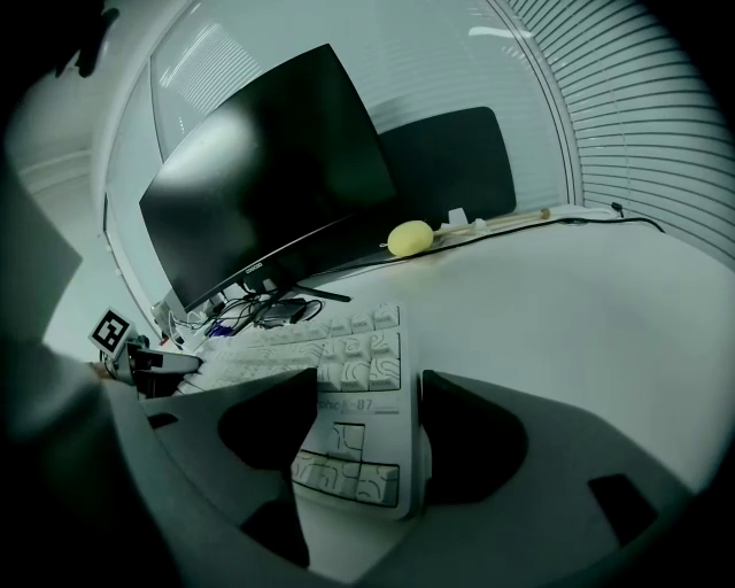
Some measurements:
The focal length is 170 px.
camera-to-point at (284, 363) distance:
0.113 meters.
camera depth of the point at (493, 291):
0.165 meters.
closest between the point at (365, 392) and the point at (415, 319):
The point at (365, 392).
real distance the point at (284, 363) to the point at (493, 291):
0.209 meters.
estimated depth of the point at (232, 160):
0.228 meters.
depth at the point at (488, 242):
0.265 meters.
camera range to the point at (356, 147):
0.236 meters.
